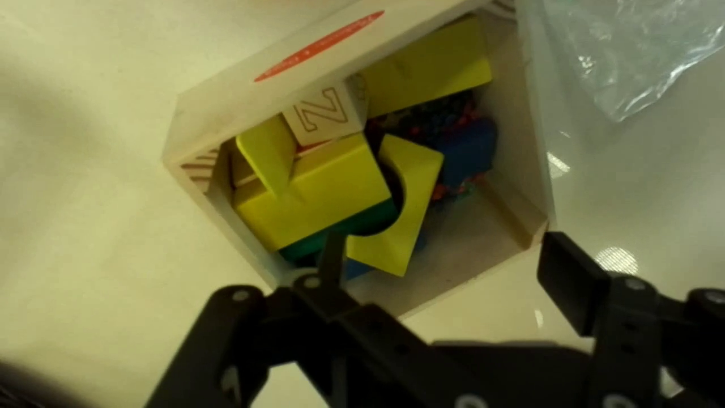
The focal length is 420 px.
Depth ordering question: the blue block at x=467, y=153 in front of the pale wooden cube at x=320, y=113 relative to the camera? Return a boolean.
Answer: False
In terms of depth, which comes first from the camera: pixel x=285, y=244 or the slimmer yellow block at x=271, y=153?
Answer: The slimmer yellow block at x=271, y=153
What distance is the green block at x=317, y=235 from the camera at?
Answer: 19 cm
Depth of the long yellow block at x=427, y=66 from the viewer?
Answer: 18 cm
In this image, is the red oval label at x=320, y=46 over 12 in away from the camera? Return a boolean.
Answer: False
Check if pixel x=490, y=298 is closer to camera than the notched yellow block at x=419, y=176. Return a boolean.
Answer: False
